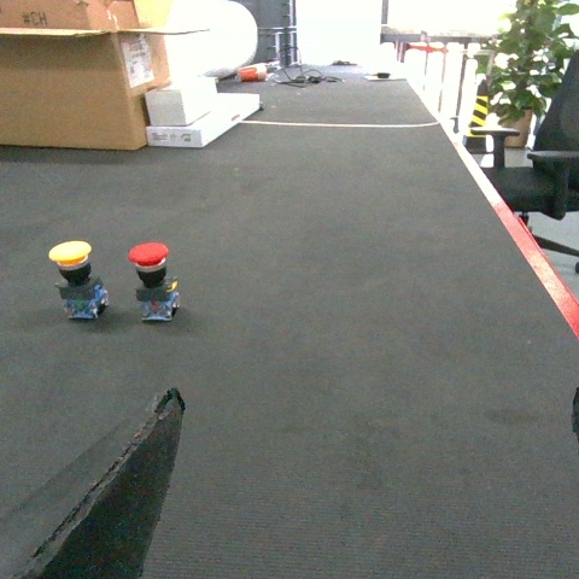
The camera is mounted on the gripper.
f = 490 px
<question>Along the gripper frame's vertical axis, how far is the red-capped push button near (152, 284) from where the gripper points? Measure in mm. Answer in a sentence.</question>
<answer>For the arm to point straight at the red-capped push button near (152, 284), its up/down shift in the end effector's frame is 163 mm down.</answer>
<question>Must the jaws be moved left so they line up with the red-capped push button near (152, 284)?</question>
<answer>Yes.</answer>
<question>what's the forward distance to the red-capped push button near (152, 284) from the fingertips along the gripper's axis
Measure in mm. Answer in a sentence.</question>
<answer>The red-capped push button near (152, 284) lies ahead of the gripper tips, along the gripper axis, by 355 mm.</answer>
